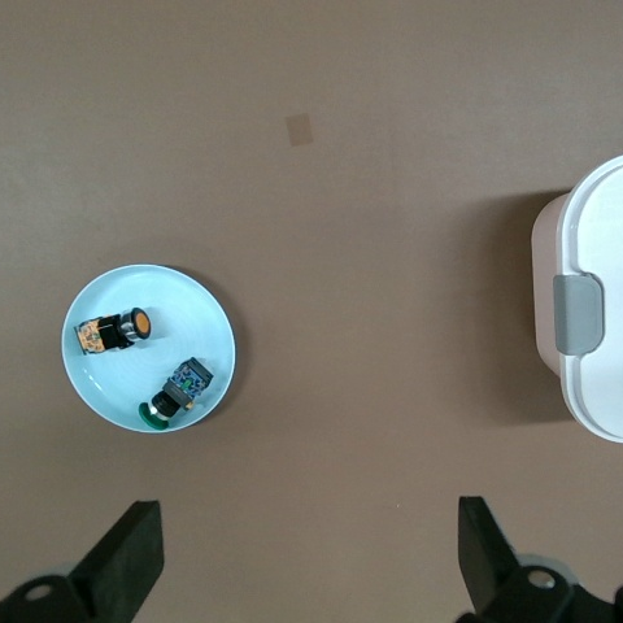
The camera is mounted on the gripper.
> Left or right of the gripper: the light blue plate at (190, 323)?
Hmm, left.
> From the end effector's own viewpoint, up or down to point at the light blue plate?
The answer is up.
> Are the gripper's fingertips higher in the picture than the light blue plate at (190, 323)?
No.
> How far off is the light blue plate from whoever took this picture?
Somewhere near 54.9 cm.
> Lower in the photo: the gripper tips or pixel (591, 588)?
In the photo, pixel (591, 588) appears lower than the gripper tips.
